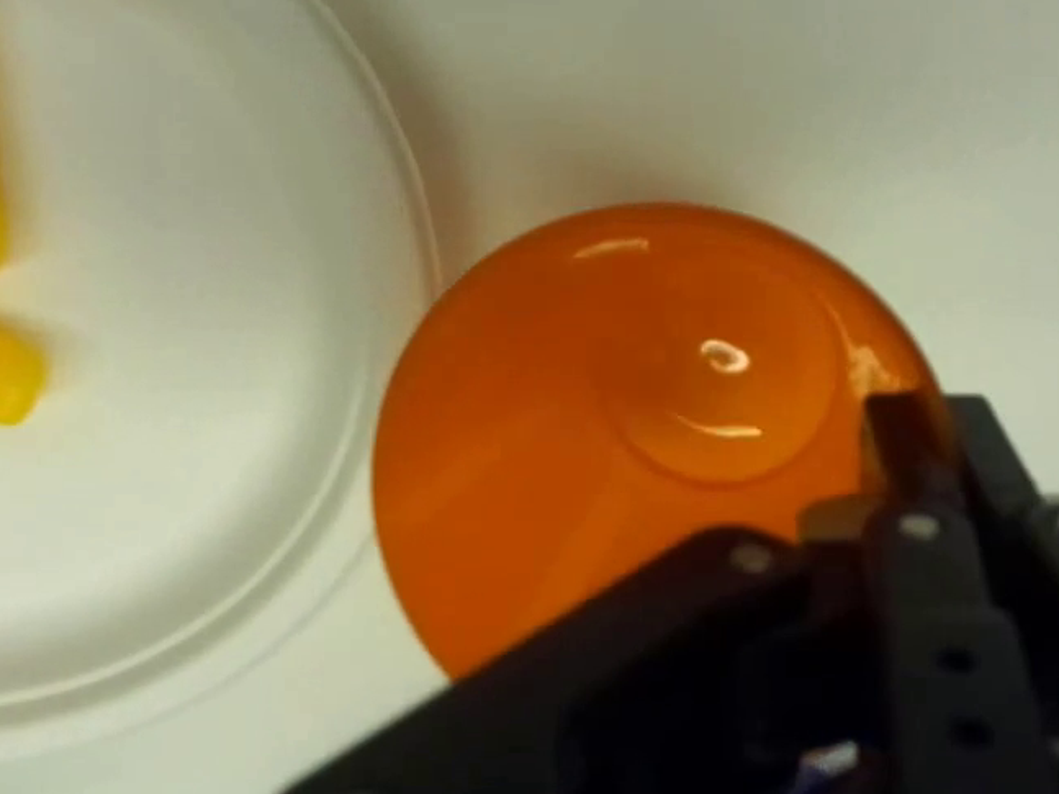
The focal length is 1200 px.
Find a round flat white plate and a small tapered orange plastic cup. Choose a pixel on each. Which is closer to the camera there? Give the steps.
Round flat white plate: at (184, 423), depth ≈ 23.0 cm
Small tapered orange plastic cup: at (611, 423), depth ≈ 18.0 cm
Comparison: 18.0 < 23.0
Closer: small tapered orange plastic cup
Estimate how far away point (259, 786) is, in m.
0.263
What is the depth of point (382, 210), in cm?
21.9
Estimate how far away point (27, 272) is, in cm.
21.5
